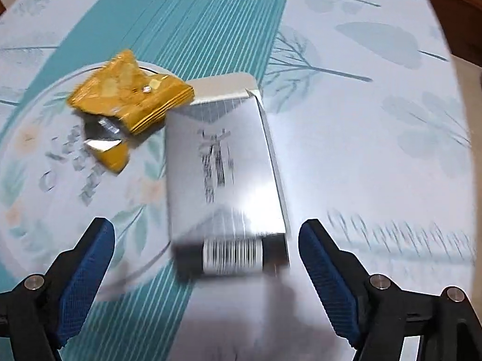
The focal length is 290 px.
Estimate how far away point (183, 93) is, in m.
0.224
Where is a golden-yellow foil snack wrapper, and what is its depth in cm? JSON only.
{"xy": [121, 91], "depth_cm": 21.9}
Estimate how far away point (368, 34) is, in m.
0.251
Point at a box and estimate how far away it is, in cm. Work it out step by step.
Location: (226, 208)
Edge pixels: (167, 194), (278, 178)
Span in the image = sqrt((278 - 167)^2 + (194 - 178)^2) = 112 px
Physical span: about 7.1 cm
Distance from the camera = focal length * physical span / span in the image = 290 * 7.1 / 112 = 18.4 cm
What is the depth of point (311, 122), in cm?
20.9
